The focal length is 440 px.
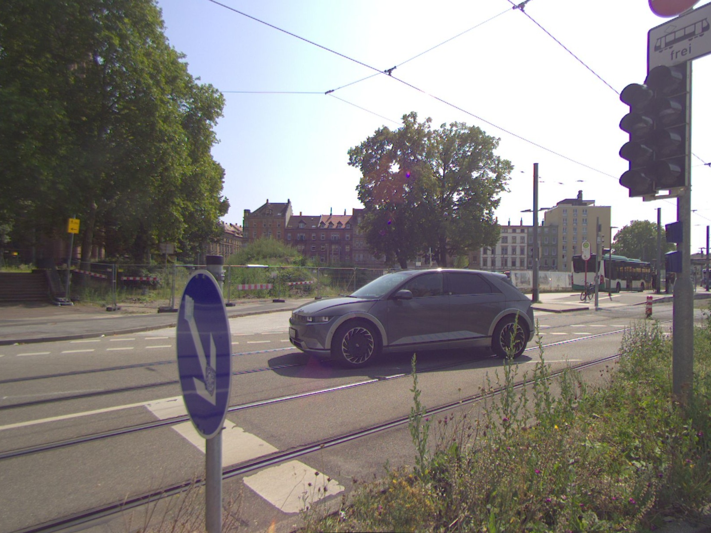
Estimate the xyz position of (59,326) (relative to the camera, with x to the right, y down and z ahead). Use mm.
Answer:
(-7414, 1444, 11206)

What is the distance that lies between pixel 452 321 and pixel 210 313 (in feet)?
34.3

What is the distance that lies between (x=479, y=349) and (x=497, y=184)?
5288 centimetres

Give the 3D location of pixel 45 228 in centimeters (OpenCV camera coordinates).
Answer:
(-2185, -262, 3160)

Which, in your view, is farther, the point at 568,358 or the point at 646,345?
the point at 568,358

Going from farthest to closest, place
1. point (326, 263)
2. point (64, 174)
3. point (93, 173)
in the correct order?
1. point (326, 263)
2. point (93, 173)
3. point (64, 174)

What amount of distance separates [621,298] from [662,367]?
2290 centimetres

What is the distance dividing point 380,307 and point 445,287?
1.65m

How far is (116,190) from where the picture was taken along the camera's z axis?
31.9m

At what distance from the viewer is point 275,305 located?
19593 millimetres

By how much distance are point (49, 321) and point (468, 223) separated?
45.6 m

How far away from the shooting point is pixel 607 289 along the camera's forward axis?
29819 mm

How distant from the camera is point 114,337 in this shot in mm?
9970

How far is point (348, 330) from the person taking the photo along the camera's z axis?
6946mm

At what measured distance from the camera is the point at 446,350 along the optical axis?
822cm

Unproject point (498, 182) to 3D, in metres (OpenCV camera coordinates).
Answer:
(18.84, -10.66, 57.04)

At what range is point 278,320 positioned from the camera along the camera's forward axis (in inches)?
541

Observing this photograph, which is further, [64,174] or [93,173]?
[93,173]

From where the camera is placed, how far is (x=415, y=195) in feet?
160

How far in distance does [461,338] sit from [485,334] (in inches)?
19.9

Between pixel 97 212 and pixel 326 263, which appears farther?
pixel 326 263

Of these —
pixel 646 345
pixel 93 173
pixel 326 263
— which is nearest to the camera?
pixel 646 345

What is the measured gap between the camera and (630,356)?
5.42 metres
